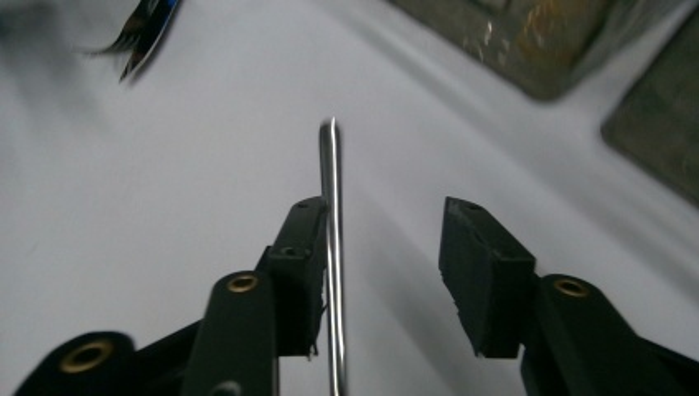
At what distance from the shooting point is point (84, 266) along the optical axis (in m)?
0.17

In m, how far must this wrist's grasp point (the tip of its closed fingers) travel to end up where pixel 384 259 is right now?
0.04

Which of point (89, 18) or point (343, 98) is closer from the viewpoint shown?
point (343, 98)

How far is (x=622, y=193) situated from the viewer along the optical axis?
141 mm

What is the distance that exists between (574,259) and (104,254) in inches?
8.08

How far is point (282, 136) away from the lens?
0.18 metres

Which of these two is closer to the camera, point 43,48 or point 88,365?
point 88,365

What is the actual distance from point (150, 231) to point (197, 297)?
4.4 cm

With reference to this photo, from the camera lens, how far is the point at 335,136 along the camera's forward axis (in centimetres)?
17.8

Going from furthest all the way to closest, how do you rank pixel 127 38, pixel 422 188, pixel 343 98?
pixel 127 38 → pixel 343 98 → pixel 422 188

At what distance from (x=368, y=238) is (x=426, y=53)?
4.23 inches

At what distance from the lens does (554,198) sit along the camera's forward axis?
0.14 meters

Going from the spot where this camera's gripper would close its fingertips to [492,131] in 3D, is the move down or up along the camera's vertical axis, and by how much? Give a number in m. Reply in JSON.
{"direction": "up", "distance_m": 0.037}

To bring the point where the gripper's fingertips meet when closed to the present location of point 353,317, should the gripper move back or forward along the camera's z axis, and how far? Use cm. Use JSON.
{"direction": "forward", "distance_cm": 2.6}

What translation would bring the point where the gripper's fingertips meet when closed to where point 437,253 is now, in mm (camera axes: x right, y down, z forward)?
(27, 16, 31)

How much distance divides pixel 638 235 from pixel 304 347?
0.13 meters

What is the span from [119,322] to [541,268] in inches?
6.90

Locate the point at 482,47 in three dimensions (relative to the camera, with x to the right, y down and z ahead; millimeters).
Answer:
(64, -73, 172)

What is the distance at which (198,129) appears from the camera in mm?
196

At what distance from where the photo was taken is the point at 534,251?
13.7cm

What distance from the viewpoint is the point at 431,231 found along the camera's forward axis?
14.8cm

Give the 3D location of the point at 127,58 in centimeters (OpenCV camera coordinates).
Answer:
(-14.5, -9.1, 23.3)

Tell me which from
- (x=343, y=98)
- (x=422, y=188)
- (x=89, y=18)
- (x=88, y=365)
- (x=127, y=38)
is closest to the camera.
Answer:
(x=88, y=365)

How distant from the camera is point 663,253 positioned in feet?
0.42

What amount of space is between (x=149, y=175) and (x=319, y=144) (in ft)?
0.30

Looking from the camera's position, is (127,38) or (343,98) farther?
(127,38)

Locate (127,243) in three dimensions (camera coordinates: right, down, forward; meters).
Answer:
(-0.107, 0.022, 0.171)
